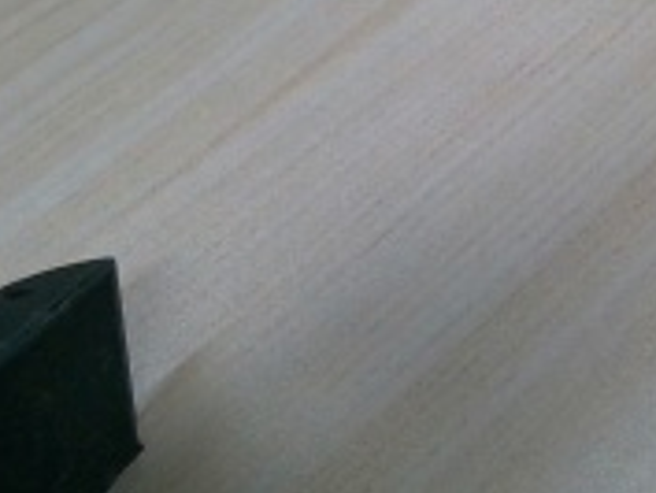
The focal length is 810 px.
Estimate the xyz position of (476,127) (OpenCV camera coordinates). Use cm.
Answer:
(2.2, -1.7, 11.6)

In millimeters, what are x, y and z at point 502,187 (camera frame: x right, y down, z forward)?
(25, -8, 111)

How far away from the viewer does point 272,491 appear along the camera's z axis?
9.8cm

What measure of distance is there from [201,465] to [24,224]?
0.143 ft

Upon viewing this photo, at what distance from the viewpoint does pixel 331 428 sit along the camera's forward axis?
0.10 metres

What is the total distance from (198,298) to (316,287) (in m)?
0.02

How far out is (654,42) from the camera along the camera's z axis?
0.389 feet

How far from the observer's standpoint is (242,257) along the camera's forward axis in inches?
4.39

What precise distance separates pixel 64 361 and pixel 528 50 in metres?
0.08

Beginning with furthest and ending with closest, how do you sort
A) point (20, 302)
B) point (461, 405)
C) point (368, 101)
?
point (368, 101)
point (461, 405)
point (20, 302)

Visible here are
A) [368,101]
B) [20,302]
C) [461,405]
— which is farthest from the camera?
[368,101]

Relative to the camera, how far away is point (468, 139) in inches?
4.53

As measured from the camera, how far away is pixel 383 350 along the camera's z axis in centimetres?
10.3

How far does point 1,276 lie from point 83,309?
0.04 metres

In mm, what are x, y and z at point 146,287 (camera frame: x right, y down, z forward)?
(-23, 5, 112)

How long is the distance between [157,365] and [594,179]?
6.4cm

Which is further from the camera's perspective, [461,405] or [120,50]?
[120,50]

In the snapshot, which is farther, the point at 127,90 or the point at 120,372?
the point at 127,90

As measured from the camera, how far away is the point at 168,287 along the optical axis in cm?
11.1

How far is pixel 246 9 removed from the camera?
0.13 meters

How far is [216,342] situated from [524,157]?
49 mm

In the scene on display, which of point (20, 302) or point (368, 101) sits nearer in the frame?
point (20, 302)

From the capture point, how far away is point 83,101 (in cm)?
12.7
